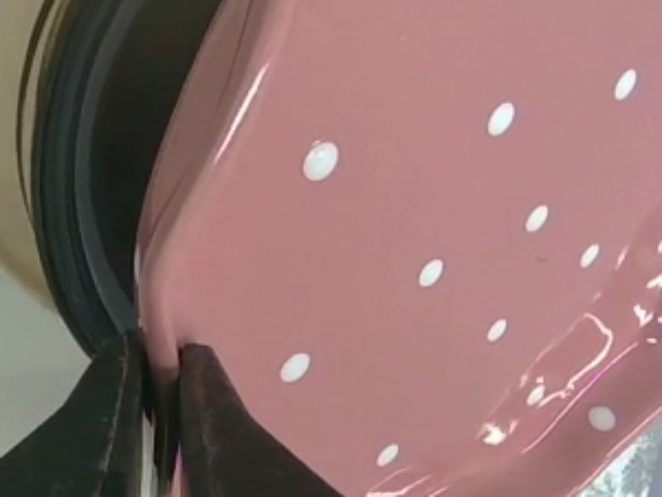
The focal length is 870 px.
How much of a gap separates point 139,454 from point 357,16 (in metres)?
0.071

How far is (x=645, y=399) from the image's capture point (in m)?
0.244

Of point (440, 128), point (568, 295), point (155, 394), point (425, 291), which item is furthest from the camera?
point (568, 295)

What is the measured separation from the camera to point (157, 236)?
0.385 ft

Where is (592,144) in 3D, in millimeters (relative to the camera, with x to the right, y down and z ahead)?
(53, -21, 190)

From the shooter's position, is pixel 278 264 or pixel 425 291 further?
pixel 425 291

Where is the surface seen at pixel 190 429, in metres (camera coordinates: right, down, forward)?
(-0.017, 0.021, 0.100)

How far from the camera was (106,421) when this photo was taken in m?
0.101

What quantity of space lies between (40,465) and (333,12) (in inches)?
2.98

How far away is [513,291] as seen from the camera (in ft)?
0.661

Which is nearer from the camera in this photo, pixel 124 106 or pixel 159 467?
pixel 159 467

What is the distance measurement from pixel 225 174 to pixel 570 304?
0.122 m

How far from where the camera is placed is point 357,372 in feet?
0.587

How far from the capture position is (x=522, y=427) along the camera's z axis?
0.236m

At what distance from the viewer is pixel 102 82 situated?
180 mm

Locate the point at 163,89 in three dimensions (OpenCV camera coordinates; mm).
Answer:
(-38, -36, 193)

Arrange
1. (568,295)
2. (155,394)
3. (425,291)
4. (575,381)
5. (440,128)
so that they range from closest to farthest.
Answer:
1. (155,394)
2. (440,128)
3. (425,291)
4. (568,295)
5. (575,381)

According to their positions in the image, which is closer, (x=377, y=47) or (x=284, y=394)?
(x=377, y=47)

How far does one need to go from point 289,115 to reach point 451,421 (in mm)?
111

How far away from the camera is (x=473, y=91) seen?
0.513 ft

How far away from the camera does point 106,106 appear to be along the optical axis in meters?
0.182

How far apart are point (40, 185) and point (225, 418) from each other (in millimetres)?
95

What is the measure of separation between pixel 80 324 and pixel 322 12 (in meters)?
0.101
